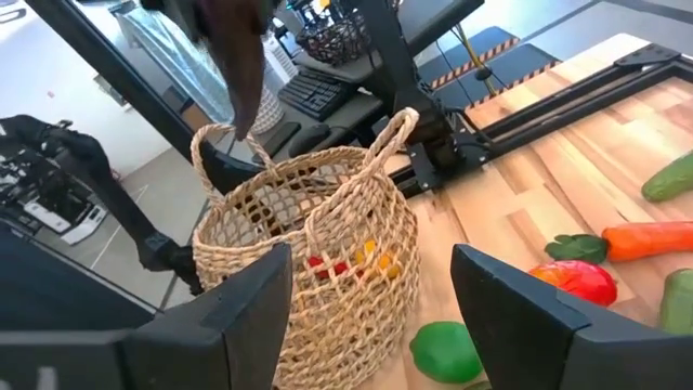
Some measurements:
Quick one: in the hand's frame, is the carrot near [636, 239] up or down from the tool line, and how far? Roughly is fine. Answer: 122 millimeters down
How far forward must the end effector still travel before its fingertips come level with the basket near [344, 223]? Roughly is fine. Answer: approximately 266 millimeters
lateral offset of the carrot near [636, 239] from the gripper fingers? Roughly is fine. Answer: 311 millimeters to the right
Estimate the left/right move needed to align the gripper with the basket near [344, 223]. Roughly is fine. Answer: 9 millimeters to the left
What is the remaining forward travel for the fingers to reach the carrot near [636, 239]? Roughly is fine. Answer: approximately 245 millimeters
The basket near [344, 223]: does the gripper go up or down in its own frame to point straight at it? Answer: down
